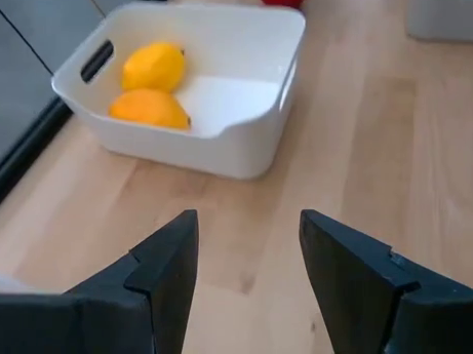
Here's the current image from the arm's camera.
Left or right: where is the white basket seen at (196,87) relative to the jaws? Left, I think.
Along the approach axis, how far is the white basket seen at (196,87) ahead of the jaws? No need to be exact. About 0.28 meters along the axis.
